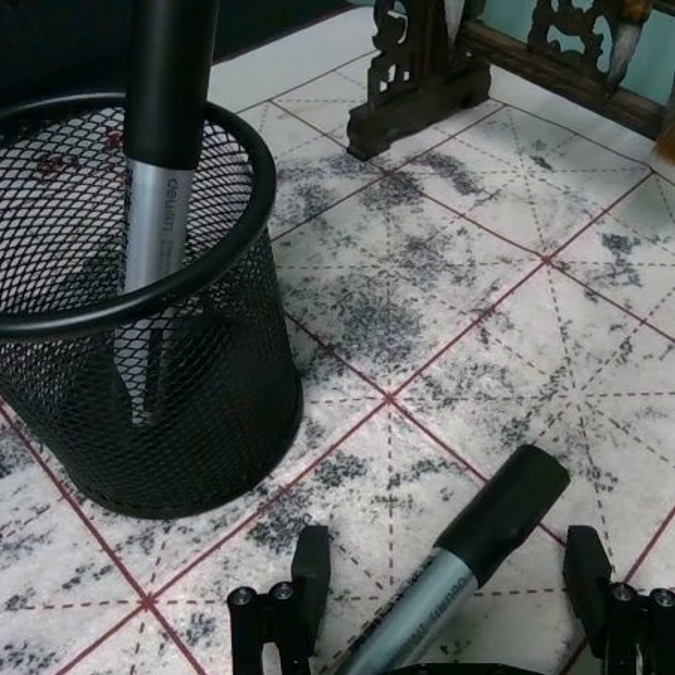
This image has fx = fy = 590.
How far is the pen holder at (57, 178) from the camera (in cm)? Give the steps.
Actual size ≈ 12.7 cm
Opposite edges: (92, 95), (141, 515)
Size in pixels = sqrt((141 - 92)^2 + (515 - 95)^2) = 423 px
Depth = focal length * actual size / size in pixels = 590 * 12.7 / 423 = 17.7 cm
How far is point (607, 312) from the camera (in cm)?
25.0
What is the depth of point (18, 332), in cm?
11.3
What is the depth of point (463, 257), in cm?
26.8
